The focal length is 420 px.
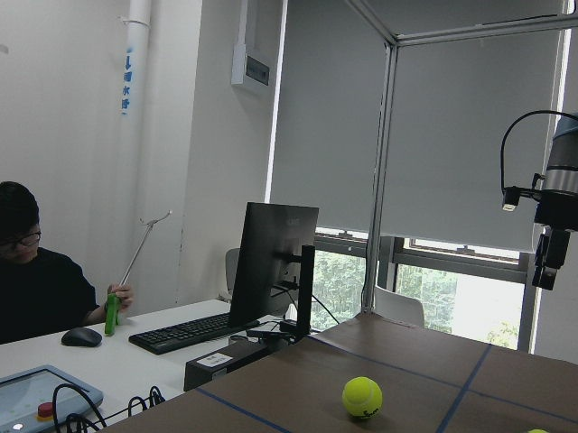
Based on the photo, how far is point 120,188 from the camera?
2.489m

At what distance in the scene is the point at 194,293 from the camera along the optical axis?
249.8cm

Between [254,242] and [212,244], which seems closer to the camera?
[254,242]

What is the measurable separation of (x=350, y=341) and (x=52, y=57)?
2214 millimetres

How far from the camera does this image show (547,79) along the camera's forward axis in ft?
7.495

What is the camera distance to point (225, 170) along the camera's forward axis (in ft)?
8.698

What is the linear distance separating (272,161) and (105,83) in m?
1.191

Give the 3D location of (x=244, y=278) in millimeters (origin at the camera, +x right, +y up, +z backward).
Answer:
(-112, -151, -1051)

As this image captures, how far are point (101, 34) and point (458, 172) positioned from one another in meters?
2.275

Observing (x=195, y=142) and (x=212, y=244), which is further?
(x=212, y=244)

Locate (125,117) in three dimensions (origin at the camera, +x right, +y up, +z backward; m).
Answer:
(-0.960, 0.592, -2.469)

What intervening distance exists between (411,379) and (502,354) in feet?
1.269

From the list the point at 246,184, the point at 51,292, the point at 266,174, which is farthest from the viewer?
the point at 266,174

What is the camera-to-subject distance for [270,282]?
119.3cm

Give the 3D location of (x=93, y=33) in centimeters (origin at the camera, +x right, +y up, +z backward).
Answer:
(-114.6, 108.1, -244.9)

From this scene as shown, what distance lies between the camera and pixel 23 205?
4.268 ft

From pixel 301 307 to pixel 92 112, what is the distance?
1.947 m

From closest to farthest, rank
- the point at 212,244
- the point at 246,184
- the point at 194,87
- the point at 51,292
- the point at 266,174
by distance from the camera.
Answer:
the point at 51,292 < the point at 194,87 < the point at 212,244 < the point at 246,184 < the point at 266,174

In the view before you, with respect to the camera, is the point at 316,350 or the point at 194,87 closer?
the point at 316,350

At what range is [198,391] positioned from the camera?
757 mm

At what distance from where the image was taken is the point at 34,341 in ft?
3.802

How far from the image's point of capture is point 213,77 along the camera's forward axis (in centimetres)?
249.9

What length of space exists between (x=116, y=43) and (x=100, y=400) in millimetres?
2351
